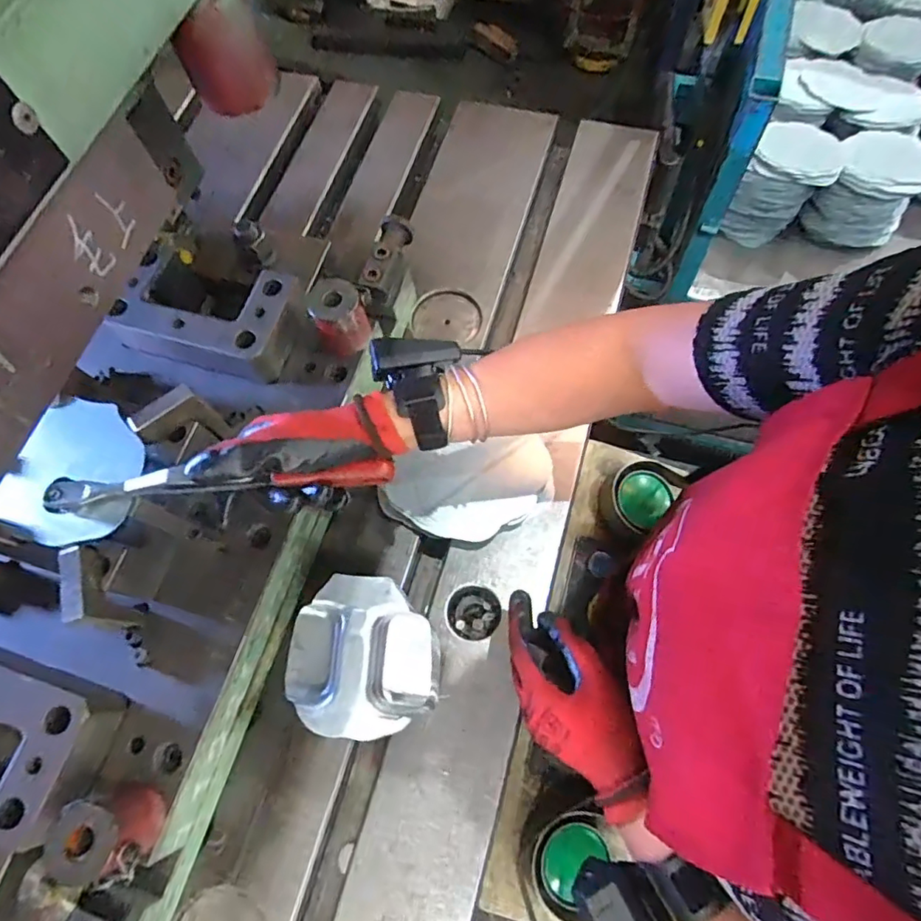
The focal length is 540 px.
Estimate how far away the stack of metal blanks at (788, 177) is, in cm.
102.8
